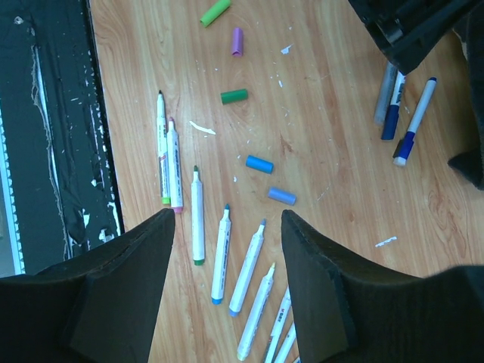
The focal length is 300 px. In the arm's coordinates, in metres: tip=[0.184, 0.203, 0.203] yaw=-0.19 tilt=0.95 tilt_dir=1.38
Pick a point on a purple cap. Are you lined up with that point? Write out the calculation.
Purple cap: at (237, 38)
Going straight down, the gripper lands at: (233, 210)
Gap right in the image ~ 0.005 m
Gap up in the image ~ 0.201 m
Image right, in the arm's axes = (cos(yaw), sin(yaw)) = (cos(-0.19), sin(-0.19)) = (0.982, -0.189)
Image up, in the arm's axes = (-sin(yaw), cos(yaw)) = (0.189, 0.982)
Move = gap right * image right + gap up * image up = 0.005 * (0.982, -0.189) + 0.201 * (0.189, 0.982) = (0.043, 0.196) m
Goal = tip + move = (0.184, 0.203) + (0.043, 0.196) = (0.227, 0.399) m
Distance to move = sqrt(0.043**2 + 0.196**2) = 0.201 m
Lined up (within 0.02 m)? 0.201 >= 0.02, so no
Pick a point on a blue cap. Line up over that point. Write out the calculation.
Blue cap: at (254, 162)
Going straight down, the gripper lands at: (233, 210)
Gap right in the image ~ 0.023 m
Gap up in the image ~ 0.053 m
Image right, in the arm's axes = (cos(yaw), sin(yaw)) = (cos(-0.19), sin(-0.19)) = (0.982, -0.189)
Image up, in the arm's axes = (-sin(yaw), cos(yaw)) = (0.189, 0.982)
Move = gap right * image right + gap up * image up = 0.023 * (0.982, -0.189) + 0.053 * (0.189, 0.982) = (0.033, 0.048) m
Goal = tip + move = (0.184, 0.203) + (0.033, 0.048) = (0.217, 0.251) m
Distance to move = sqrt(0.033**2 + 0.048**2) = 0.058 m
Lined up before the move (within 0.02 m)? 0.058 >= 0.02, so no
